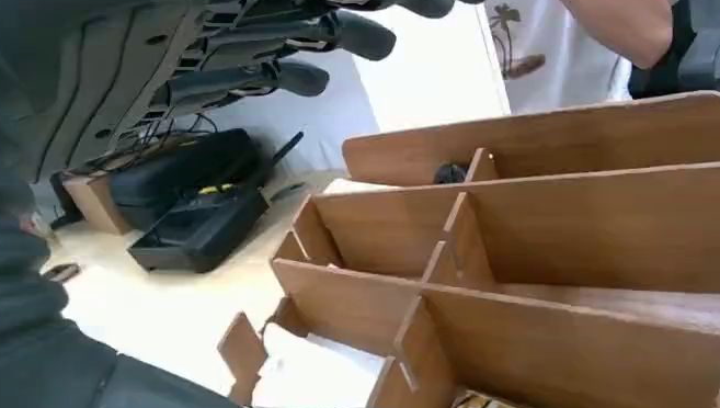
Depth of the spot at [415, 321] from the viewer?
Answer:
Close to 17.9 cm.
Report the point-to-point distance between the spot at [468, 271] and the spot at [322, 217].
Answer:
Close to 10.0 cm.
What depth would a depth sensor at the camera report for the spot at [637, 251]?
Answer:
Around 17.2 cm.
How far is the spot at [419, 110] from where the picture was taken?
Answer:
43.9 cm from the camera.
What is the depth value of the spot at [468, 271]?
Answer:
20.5 cm from the camera.
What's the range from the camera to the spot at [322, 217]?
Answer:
About 27.4 cm from the camera.
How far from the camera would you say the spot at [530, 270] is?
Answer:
The depth is 20.5 cm.
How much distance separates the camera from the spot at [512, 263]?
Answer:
Roughly 20.9 cm.
